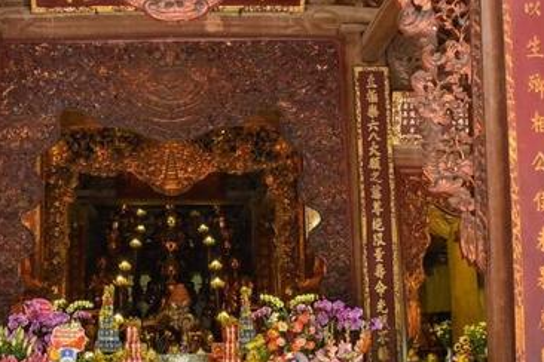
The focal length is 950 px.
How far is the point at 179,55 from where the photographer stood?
7497mm

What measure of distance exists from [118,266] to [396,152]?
20.8 feet

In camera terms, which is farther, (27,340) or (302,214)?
(302,214)

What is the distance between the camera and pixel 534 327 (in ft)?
13.6

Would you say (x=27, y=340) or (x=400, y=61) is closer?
(x=27, y=340)

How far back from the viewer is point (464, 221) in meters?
4.34

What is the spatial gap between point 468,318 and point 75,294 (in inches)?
195

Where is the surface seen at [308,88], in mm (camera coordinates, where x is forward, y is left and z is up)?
(7549, -273, 724)

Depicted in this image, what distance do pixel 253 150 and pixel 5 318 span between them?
3.02 meters

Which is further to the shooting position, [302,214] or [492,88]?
[302,214]

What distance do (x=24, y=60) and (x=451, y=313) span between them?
321 inches

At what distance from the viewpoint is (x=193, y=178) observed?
9.02 meters

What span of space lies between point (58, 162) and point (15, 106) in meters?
1.66

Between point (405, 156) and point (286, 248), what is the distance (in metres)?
1.47

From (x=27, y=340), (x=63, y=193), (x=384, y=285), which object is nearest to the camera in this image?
(x=27, y=340)

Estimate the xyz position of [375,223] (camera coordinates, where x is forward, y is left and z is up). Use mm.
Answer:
(7334, -774, -327)

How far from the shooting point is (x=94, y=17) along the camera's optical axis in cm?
735

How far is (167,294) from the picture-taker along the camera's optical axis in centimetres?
1314

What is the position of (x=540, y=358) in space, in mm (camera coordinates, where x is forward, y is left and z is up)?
(4128, -1126, -756)

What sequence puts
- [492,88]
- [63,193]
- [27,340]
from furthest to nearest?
[63,193], [27,340], [492,88]

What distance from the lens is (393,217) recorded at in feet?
24.2

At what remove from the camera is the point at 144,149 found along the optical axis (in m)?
9.04

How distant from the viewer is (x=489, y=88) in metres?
4.37
